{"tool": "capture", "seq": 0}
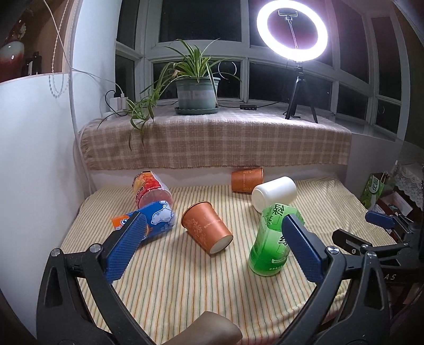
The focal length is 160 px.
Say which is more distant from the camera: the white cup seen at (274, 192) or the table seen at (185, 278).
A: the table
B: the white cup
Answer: B
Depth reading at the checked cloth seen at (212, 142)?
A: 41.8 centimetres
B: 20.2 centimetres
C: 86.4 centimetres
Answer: A
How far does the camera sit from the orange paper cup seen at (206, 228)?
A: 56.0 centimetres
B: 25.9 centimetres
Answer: B
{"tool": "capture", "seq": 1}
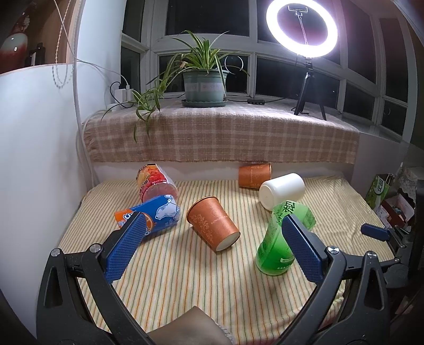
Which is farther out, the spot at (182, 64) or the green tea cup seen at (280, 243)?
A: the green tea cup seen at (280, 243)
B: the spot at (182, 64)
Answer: B
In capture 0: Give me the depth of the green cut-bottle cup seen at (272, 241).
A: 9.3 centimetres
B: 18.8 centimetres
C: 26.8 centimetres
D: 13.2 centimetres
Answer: B
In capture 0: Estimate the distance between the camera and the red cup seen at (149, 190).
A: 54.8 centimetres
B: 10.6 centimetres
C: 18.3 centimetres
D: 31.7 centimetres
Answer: D
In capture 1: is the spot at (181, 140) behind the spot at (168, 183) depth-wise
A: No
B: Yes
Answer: B
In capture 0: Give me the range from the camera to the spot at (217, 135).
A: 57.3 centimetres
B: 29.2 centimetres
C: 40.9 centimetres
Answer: C
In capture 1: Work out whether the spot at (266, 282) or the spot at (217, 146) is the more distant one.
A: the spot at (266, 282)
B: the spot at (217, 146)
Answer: B
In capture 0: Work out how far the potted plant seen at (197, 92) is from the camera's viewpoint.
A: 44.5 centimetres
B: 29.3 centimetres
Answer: A
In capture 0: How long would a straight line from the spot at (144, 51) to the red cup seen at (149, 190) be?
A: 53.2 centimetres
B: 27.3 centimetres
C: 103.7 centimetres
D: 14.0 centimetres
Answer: C
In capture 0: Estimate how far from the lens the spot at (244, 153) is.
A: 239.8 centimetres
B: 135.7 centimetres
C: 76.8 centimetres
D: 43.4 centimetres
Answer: D
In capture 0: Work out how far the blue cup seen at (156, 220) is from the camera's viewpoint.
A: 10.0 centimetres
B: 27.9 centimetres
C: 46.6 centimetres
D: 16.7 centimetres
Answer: B
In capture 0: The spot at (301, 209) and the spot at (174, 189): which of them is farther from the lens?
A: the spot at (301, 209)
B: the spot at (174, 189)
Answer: B
